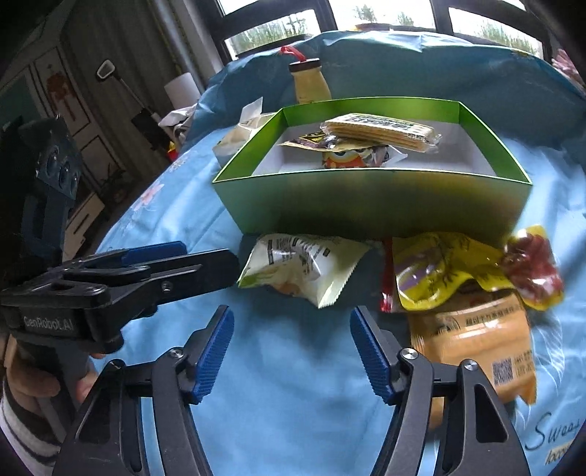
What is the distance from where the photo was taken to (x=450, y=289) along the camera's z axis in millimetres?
110

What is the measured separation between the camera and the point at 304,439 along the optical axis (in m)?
0.10

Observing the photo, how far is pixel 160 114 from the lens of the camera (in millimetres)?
1124

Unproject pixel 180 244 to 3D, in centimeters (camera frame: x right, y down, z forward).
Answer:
(-9.7, -0.5, 18.2)

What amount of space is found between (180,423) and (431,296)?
0.456 ft

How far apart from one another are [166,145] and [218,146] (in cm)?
109.2

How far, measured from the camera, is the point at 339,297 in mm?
161

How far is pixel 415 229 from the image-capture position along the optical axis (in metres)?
0.16

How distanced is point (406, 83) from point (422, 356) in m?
0.49

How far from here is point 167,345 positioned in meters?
0.17

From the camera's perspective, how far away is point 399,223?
0.16 meters

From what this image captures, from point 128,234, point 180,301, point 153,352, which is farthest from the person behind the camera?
point 128,234

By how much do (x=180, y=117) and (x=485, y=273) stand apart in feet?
3.02

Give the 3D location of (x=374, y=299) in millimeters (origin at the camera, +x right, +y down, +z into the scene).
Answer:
(60, 35, 152)

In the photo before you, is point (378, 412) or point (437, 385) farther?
point (378, 412)

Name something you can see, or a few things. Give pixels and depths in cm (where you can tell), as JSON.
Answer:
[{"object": "yellow packet", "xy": [439, 271], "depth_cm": 12.1}, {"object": "white-and-yellow snack bag", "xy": [304, 267], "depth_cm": 15.1}, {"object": "orange packet", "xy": [472, 336], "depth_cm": 8.8}, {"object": "green box", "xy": [366, 209], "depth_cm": 16.3}, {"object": "red-and-yellow packet", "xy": [530, 267]}, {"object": "striped sleeve", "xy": [17, 428]}]

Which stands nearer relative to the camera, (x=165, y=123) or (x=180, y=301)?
(x=180, y=301)

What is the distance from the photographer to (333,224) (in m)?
0.19
